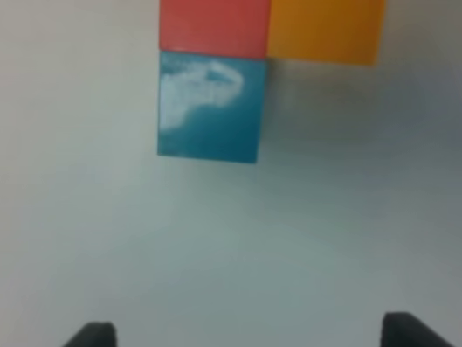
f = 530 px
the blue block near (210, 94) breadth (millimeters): 39
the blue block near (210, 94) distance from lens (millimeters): 202
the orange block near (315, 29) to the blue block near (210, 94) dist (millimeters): 44
